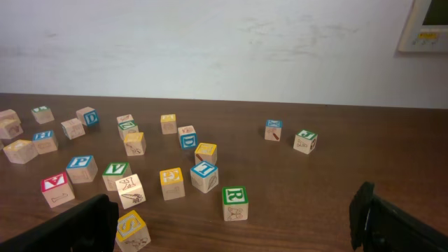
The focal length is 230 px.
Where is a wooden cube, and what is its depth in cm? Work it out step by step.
Pixel: (57, 187)
Endpoints: (51, 176), (62, 203)
Span in pixels = √((62 - 51)² + (203 - 176)²) = 29 px
True span ≈ 4.1 cm
Depth = focal length × true span / span in pixels = 230 × 4.1 / 29 = 32.5 cm
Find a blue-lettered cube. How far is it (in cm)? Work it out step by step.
Pixel: (81, 167)
Endpoints: (80, 156), (83, 182)
Span in pixels = √((83 - 80)² + (182 - 156)²) = 26 px
True span ≈ 4.2 cm
Depth = focal length × true span / span in pixels = 230 × 4.2 / 26 = 37.2 cm
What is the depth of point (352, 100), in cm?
60.4
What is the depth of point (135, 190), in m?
0.305
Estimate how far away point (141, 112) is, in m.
0.582
